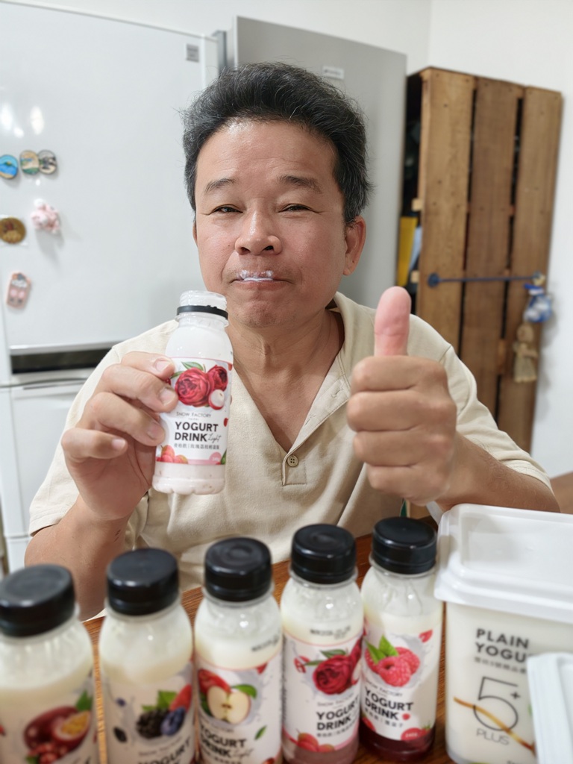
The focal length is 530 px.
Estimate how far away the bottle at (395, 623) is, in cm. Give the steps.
Endpoints: (400, 517), (400, 760)
Real span: about 17.0 cm
Apparent span = 760 - 517 = 243 px
Depth = focal length * real span / apparent span = 530 * 17.0 / 243 = 37.1 cm
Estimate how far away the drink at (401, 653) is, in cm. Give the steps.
Endpoints: (401, 516), (401, 759)
Real span: about 17.1 cm
Apparent span = 759 - 516 = 243 px
Depth = focal length * real span / apparent span = 530 * 17.1 / 243 = 37.3 cm
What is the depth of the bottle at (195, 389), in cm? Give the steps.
Endpoints: (202, 291), (187, 494)
Real span: about 16.4 cm
Apparent span = sqrt((202 - 187)^2 + (494 - 291)^2) = 204 px
Depth = focal length * real span / apparent span = 530 * 16.4 / 204 = 42.6 cm
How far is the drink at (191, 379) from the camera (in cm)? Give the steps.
Endpoints: (203, 291), (187, 494)
Real span: about 16.3 cm
Apparent span = sqrt((203 - 187)^2 + (494 - 291)^2) = 204 px
Depth = focal length * real span / apparent span = 530 * 16.3 / 204 = 42.3 cm
